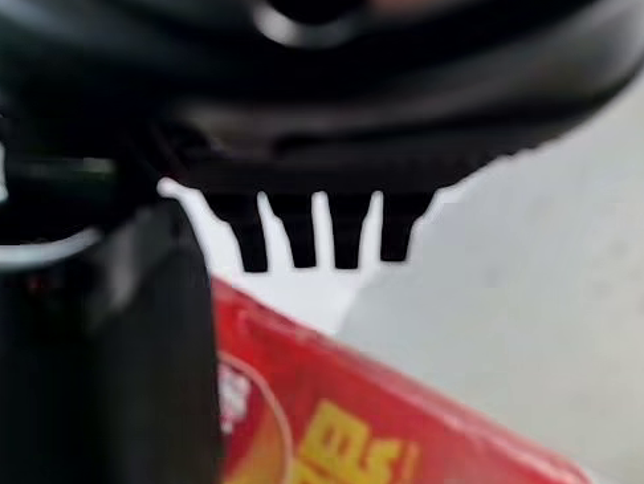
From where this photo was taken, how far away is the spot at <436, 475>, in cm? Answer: ~9.5 cm
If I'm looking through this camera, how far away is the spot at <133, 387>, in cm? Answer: ~6.1 cm
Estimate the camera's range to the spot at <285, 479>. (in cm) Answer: ~9.6 cm
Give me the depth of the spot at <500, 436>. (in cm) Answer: ~10.2 cm
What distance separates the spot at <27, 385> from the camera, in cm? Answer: ~5.3 cm
